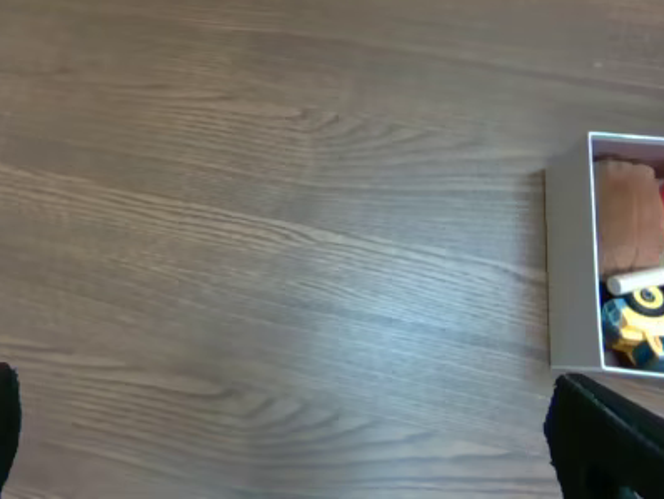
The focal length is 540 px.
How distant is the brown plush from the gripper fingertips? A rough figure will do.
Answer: ~0.45 m
